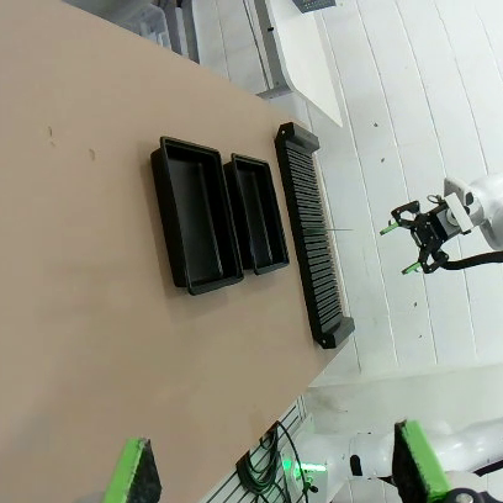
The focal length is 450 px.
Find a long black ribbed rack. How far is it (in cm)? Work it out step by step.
Position in the image: (295, 142)
Edge pixels: (292, 123), (336, 346)
Span in pixels = √((336 - 292)² + (346 - 123)²) = 227 px
Physical span ≈ 46.9 cm
Distance from the camera = focal length · physical span / span in pixels = 450 · 46.9 / 227 = 93.0 cm
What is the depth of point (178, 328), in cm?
51.1
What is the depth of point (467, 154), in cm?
180.4
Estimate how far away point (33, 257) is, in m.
0.332
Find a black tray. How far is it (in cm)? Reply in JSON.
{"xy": [188, 169], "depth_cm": 56.9}
